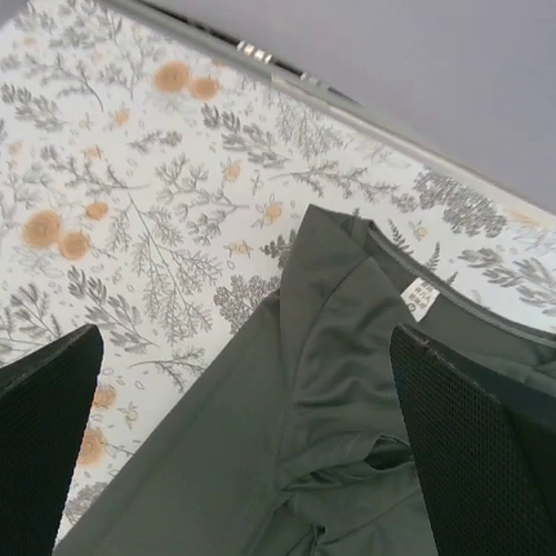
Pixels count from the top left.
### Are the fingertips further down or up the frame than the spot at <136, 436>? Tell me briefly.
The fingertips are further up in the frame.

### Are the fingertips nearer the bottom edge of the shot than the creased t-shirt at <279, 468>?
No.

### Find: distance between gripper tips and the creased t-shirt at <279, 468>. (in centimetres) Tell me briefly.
Estimated at 25.0 centimeters.

